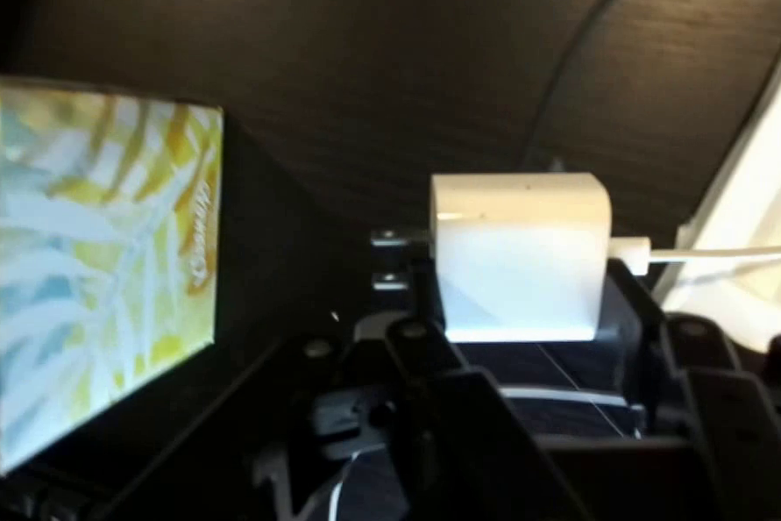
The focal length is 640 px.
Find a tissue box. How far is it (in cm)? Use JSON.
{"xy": [66, 177], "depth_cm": 20.3}
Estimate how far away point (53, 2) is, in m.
0.304
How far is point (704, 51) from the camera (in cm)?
25.5
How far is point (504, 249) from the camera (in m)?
0.156
